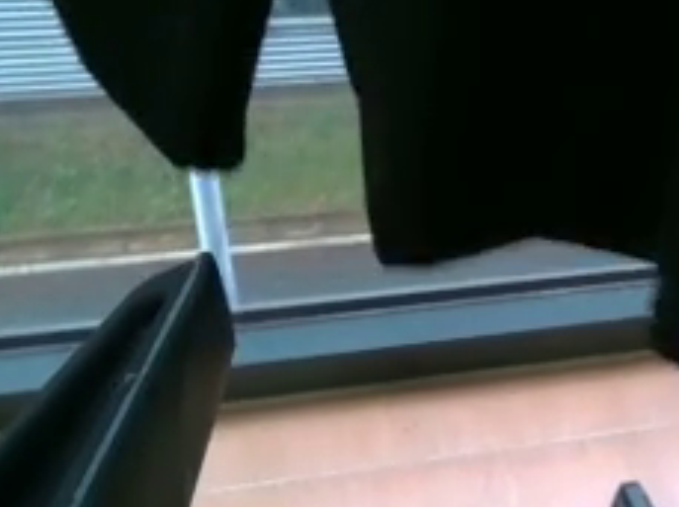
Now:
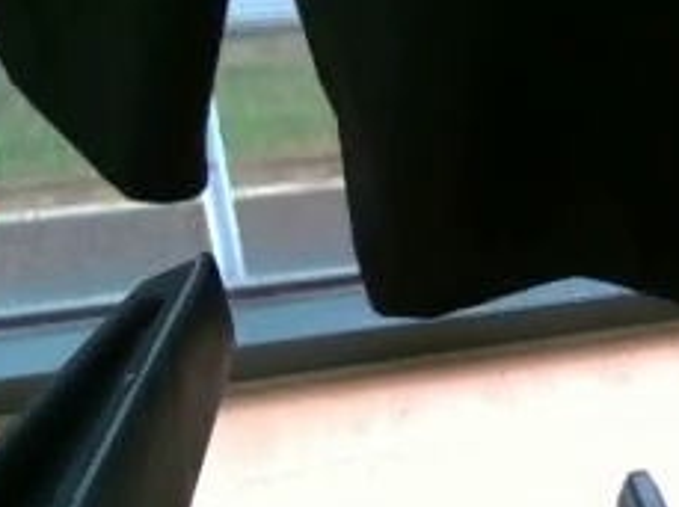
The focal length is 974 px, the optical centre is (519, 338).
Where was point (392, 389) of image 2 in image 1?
[395, 407]
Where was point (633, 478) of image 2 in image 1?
[625, 489]
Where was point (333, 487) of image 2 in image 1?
[339, 496]
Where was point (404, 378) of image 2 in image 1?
[406, 396]
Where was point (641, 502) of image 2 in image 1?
out of view
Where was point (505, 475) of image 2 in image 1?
[503, 487]
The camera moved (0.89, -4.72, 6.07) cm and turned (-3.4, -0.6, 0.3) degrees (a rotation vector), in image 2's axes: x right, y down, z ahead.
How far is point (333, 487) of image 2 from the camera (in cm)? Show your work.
In image 1: (339, 496)
Lens distortion: small
Corrected for the turn = (339, 496) rotated by (3.4, 0.6, -0.3) degrees = (352, 438)
Disparity in y = 438 − 487 = -49 px
Pixels from centre = 438 − 338 = 100 px
Depth = (focal length × move down − pixels from centre × move ahead) / disparity = (974 × (-4.72) − 100 × 6.07) / (-49) = (-4597.28 − 607) / (-49) = -5204.28 / (-49) = 106.2 cm
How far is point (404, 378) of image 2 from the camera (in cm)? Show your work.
In image 1: (406, 396)
Lens distortion: small
Corrected for the turn = (406, 396) rotated by (3.4, 0.6, -0.3) degrees = (417, 339)
Disparity in y = 339 − 378 = -39 px
Pixels from centre = 339 − 338 = 1 px
Depth = (focal length × move down − pixels from centre × move ahead) / disparity = (974 × (-4.72) − 1 × 6.07) / (-39) = (-4597.28 − 6.07) / (-39) = -4603.35 / (-39) = 118.0 cm
